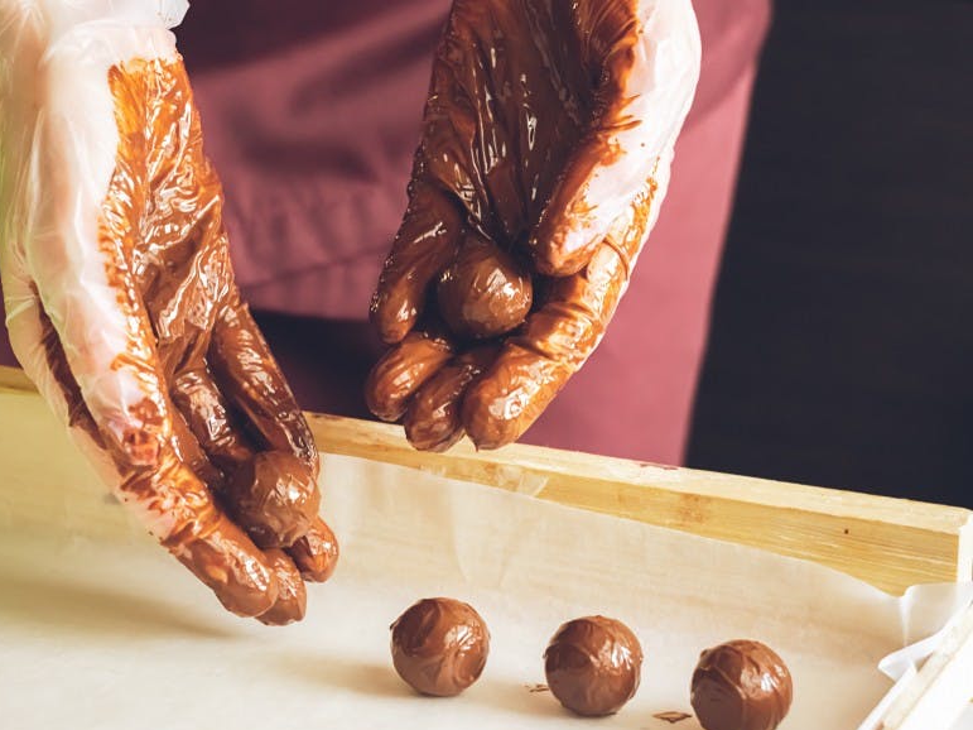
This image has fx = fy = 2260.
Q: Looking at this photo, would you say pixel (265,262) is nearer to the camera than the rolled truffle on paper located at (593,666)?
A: nope
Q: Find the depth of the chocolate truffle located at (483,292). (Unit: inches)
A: 24.7 in
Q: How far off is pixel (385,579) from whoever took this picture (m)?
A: 0.664 m
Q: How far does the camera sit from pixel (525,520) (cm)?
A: 64.9 cm
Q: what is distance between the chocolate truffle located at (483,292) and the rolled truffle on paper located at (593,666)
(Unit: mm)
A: 113 mm
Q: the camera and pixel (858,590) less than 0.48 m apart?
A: nope
